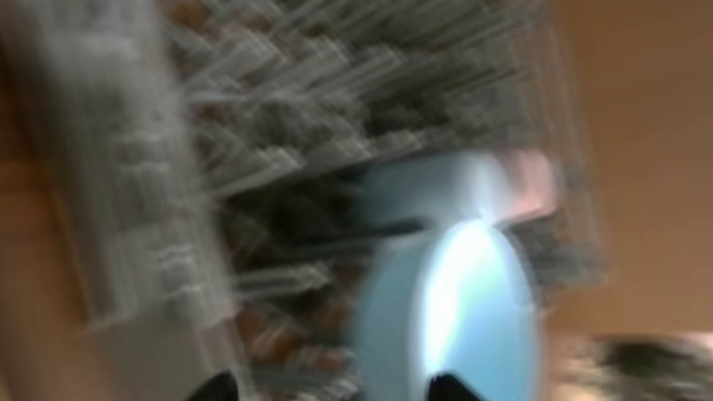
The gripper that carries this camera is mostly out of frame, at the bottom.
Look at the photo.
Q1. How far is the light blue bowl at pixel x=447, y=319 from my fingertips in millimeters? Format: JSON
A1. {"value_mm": 183}

